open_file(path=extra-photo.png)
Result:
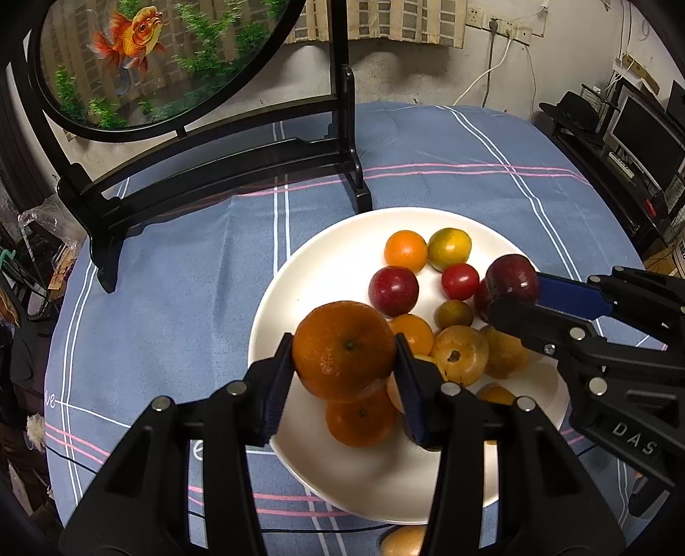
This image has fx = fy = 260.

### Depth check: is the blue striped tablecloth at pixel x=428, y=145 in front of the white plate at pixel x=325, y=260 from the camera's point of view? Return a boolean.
False

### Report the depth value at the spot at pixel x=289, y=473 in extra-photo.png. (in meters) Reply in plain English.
Maybe 0.145m.

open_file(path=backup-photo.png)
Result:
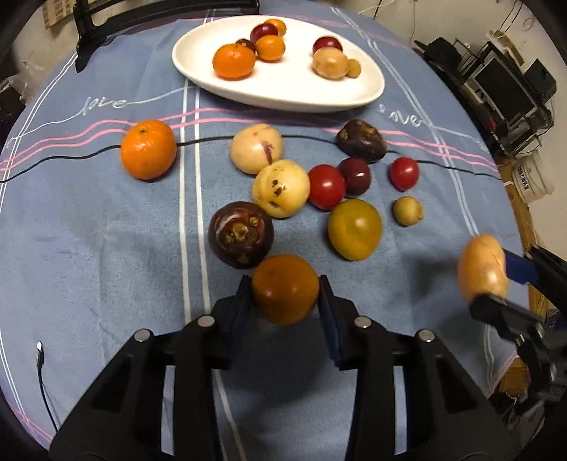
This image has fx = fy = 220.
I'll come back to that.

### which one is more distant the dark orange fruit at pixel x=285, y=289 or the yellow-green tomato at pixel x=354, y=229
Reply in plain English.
The yellow-green tomato is more distant.

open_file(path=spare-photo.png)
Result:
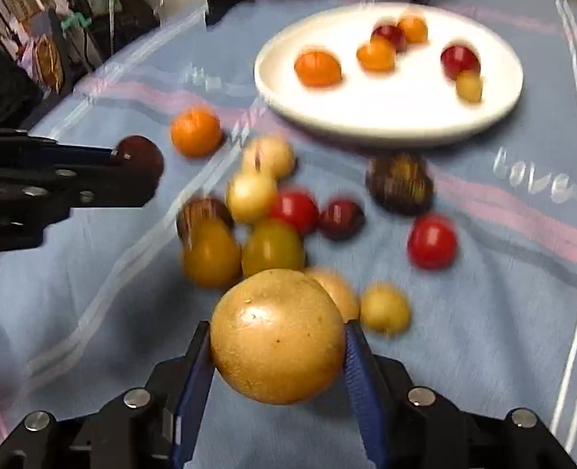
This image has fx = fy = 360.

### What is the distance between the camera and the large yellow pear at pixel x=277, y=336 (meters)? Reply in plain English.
Estimated at 0.101m.

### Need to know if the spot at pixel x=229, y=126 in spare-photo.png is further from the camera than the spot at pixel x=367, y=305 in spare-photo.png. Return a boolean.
True

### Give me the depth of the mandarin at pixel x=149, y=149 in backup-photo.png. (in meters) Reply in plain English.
Maybe 0.122m.

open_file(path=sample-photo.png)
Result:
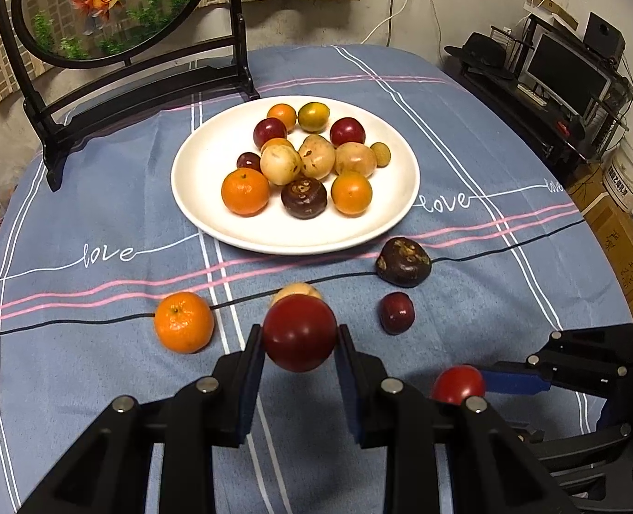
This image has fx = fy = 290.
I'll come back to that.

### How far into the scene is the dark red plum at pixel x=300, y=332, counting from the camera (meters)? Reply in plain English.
The depth is 0.104m.

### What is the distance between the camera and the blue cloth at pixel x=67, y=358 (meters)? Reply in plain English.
0.169m, roughly.

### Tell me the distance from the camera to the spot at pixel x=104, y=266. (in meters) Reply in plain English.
Around 0.220m.

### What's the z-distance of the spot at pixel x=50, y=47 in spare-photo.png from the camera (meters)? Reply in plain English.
Roughly 1.423m from the viewpoint.

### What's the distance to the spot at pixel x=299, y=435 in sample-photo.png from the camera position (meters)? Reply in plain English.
0.171m, roughly.

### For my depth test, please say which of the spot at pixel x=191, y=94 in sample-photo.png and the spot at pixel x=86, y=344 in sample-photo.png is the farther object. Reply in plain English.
My answer is the spot at pixel x=191, y=94 in sample-photo.png.

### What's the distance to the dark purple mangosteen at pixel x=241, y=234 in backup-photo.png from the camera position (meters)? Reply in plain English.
The camera is 0.128m from the dark purple mangosteen at pixel x=241, y=234 in backup-photo.png.

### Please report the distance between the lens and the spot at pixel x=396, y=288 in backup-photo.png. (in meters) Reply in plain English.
0.152m.

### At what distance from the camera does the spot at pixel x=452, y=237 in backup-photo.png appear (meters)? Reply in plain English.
Close to 0.182m.

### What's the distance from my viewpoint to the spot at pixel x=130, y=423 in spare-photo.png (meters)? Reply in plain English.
Looks like 0.065m.

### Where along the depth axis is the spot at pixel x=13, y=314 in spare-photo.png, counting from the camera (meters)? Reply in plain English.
Roughly 0.252m from the viewpoint.

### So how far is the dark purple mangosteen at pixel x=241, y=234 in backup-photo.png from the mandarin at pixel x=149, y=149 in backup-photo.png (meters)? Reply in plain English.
They're about 0.088m apart.

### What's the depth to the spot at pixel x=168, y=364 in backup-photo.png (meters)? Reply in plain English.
I'd estimate 0.063m.

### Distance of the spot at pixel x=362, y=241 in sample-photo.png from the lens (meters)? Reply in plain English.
Roughly 0.215m from the viewpoint.

